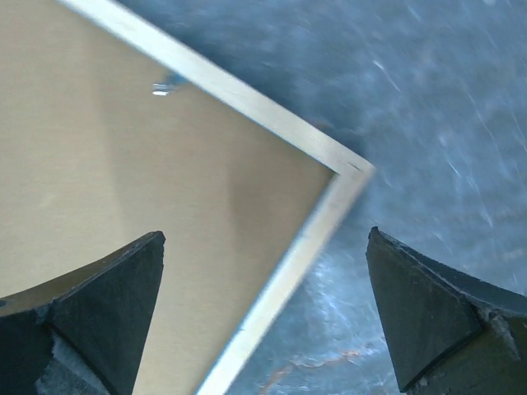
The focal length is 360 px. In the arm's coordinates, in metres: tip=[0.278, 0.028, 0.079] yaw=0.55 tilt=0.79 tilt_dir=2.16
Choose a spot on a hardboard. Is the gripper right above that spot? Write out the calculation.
Hardboard: pixel (74, 162)
Where the gripper would land: (269, 213)
Error right in the picture ~ -0.122 m
Error up in the picture ~ 0.031 m
Picture right, in the arm's axes = (cos(yaw), sin(yaw)) = (cos(0.55), sin(0.55)) = (0.853, 0.523)
Picture up, in the arm's axes = (-sin(yaw), cos(yaw)) = (-0.523, 0.853)
Move = error right * picture right + error up * picture up = -0.122 * (0.853, 0.523) + 0.031 * (-0.523, 0.853) = (-0.120, -0.037) m
Target = tip + move = (0.278, 0.028) + (-0.120, -0.037) = (0.158, -0.009) m
Length of the move = sqrt((-0.120)**2 + (-0.037)**2) = 0.126 m
Lined up (within 0.02 m)? 0.126 >= 0.02, so no
